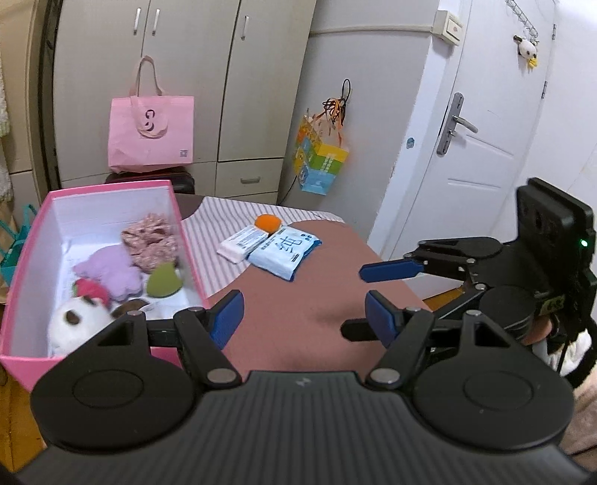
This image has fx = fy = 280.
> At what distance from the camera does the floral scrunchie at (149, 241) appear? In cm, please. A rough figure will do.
35
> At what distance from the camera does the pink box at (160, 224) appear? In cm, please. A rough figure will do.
37
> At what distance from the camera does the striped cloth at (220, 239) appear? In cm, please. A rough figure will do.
47
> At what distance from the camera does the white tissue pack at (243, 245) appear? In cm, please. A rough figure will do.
43
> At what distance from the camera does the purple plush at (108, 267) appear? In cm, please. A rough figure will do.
30
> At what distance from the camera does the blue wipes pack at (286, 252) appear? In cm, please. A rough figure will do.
45
